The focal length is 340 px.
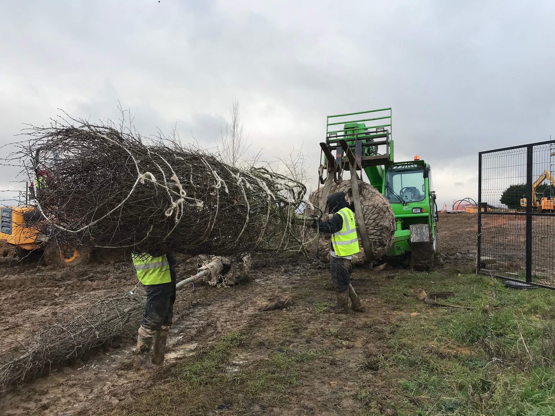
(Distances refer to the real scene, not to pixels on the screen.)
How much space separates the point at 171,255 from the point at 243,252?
0.80 meters

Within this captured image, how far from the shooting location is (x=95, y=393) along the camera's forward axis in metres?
3.13

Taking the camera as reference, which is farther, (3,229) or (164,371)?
(3,229)

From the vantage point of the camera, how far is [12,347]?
4.00 meters

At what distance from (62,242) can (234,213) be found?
4.74 feet

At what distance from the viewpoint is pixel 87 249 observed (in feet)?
10.1

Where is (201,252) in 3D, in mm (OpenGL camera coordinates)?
(-745, -436, -3387)

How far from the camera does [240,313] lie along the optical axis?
5477 millimetres

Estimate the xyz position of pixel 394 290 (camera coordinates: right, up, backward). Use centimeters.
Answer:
(217, -153, -637)

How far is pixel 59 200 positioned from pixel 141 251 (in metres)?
0.78

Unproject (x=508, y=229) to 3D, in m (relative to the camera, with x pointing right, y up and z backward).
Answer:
(5.43, -0.51, -8.06)

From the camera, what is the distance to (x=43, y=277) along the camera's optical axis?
8453 mm

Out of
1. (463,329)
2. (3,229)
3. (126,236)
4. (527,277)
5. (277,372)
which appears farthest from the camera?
(3,229)

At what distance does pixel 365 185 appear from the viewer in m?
6.95

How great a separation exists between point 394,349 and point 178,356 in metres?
2.40

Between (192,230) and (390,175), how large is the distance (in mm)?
6792

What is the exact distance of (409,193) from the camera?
327 inches

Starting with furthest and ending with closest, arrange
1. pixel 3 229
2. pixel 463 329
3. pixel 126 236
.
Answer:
1. pixel 3 229
2. pixel 463 329
3. pixel 126 236

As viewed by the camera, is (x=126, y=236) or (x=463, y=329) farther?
(x=463, y=329)

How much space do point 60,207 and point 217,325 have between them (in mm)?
2951

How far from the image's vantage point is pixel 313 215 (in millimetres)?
5020

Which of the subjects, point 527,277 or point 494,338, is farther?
point 527,277

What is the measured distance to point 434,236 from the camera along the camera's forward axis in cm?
876
